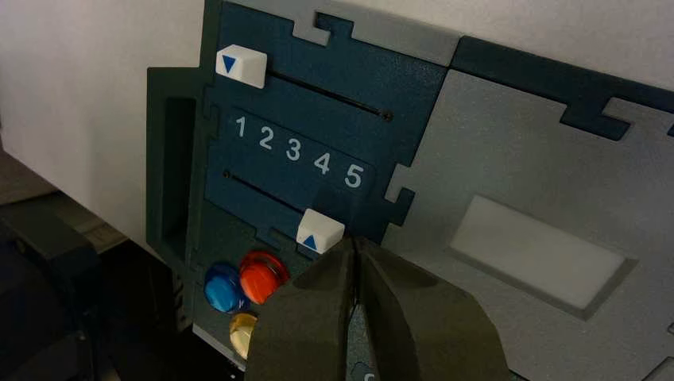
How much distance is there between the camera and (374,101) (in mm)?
125

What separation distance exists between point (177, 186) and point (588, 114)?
20.2 cm

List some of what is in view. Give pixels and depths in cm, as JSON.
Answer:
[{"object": "bottom slider", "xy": [321, 231], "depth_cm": 13.9}]

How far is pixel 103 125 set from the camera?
351 mm

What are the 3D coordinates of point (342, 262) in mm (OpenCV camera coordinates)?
(2, 21, 101)

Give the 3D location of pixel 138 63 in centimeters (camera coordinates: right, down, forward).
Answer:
(-17.4, -11.5, 29.8)

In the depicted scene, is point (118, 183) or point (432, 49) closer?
point (432, 49)

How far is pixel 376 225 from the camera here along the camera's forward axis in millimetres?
140

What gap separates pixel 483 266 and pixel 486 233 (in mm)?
13

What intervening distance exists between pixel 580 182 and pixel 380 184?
6.5 centimetres

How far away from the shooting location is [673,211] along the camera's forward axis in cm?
9.5

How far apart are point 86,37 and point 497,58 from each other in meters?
0.377

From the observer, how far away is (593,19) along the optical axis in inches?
6.05

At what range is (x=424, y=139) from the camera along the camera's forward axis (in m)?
0.121

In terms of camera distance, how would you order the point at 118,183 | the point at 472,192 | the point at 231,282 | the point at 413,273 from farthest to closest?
the point at 118,183 > the point at 231,282 > the point at 472,192 > the point at 413,273

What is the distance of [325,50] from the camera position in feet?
0.416

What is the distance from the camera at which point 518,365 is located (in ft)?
0.430
